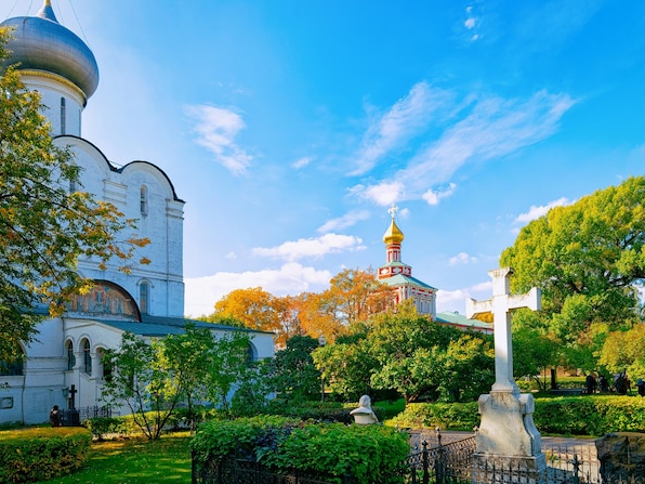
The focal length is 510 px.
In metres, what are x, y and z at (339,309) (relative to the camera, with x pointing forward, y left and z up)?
(39.62, -1.30, -5.21)

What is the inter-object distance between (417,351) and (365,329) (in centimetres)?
584

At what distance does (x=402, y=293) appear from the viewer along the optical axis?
182 feet

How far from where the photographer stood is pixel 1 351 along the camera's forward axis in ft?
39.4

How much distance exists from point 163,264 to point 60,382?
9.71 m

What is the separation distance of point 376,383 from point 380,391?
17.9ft

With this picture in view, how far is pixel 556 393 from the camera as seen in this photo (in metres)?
29.5

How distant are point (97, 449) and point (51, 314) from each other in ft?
15.7

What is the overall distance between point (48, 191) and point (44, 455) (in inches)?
230

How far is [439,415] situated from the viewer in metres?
17.4

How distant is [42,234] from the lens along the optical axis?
39.0ft

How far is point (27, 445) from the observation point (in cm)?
1072

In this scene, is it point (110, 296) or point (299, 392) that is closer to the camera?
point (299, 392)

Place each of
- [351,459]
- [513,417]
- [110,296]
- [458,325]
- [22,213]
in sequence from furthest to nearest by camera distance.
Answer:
[458,325], [110,296], [22,213], [513,417], [351,459]

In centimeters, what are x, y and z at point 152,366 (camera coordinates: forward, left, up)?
(1659, 553, -404)

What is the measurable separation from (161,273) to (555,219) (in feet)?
80.0

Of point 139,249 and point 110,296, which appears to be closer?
point 110,296

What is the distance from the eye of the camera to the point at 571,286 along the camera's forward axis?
30.5 m

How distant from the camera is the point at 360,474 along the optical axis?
5.99 m

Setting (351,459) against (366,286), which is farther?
(366,286)

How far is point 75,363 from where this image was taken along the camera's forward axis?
23727 millimetres

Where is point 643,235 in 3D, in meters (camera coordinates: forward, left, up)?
(28.93, -18.18, 0.36)

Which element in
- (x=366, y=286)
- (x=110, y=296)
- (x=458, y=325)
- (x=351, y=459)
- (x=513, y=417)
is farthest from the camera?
(x=458, y=325)
